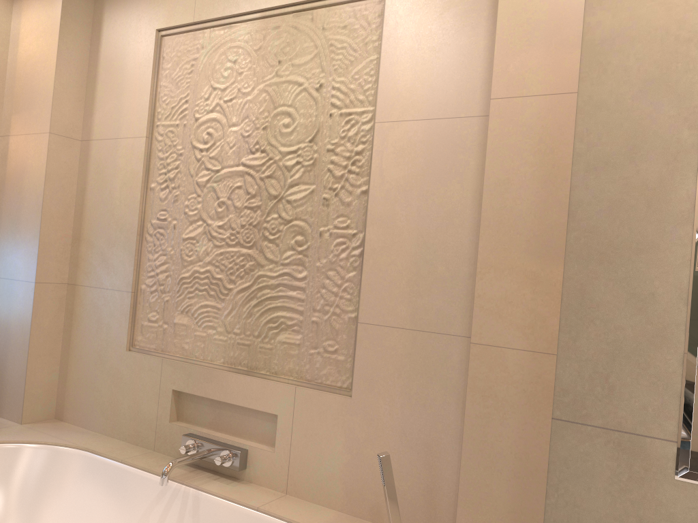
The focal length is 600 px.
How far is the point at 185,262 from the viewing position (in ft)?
7.73

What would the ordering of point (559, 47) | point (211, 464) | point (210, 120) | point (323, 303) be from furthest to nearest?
point (210, 120), point (211, 464), point (323, 303), point (559, 47)

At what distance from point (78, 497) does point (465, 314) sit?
62.9 inches

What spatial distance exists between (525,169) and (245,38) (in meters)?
1.27

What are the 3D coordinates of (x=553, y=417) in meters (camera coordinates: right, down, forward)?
(0.25, 0.19, 0.73)

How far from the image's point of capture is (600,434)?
0.70 m

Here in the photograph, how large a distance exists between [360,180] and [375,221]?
0.16m

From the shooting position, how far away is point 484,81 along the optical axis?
175 centimetres

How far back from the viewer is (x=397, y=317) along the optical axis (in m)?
1.85

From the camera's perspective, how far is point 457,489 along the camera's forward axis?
1.72 metres

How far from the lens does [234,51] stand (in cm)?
229

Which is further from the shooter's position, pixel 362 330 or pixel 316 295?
pixel 316 295

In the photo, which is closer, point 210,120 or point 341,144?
point 341,144

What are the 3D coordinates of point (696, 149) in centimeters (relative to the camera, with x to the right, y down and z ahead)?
(38, -12, 67)

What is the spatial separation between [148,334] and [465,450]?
1431 millimetres

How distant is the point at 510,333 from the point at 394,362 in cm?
44

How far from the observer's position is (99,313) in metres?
2.56

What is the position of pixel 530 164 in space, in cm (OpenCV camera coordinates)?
(46, -24, 152)

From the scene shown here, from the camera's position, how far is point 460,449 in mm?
1720

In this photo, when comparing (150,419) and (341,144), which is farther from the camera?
(150,419)

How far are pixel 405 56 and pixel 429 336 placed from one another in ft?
2.86

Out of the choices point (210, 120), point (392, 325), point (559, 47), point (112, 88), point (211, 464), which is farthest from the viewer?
point (112, 88)

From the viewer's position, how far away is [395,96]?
1897 mm
